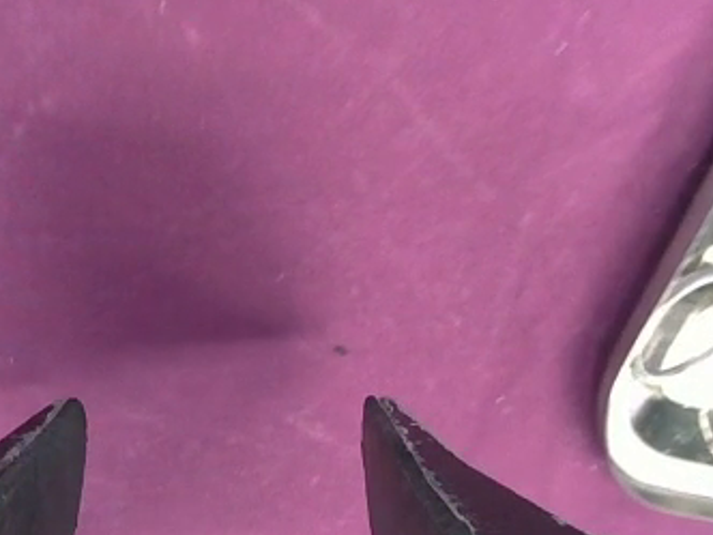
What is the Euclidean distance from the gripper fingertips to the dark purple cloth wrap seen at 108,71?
Roughly 6.1 cm.

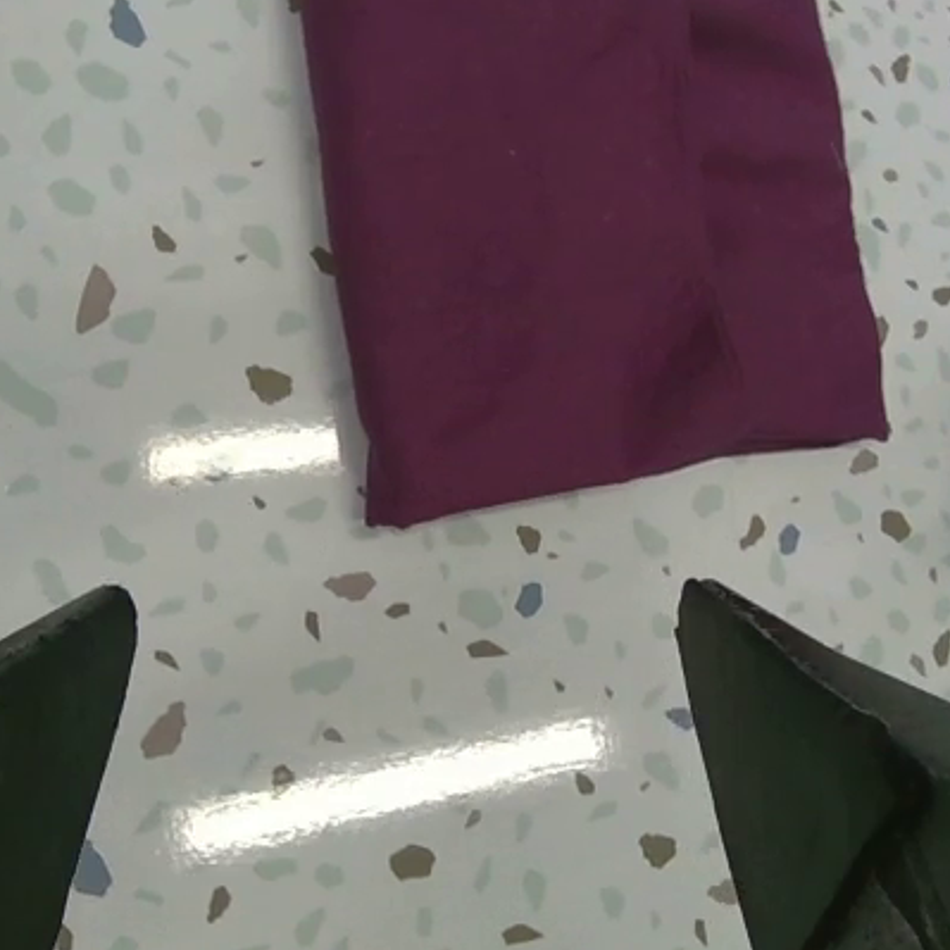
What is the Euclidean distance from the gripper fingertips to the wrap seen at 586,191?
Roughly 29.6 cm.

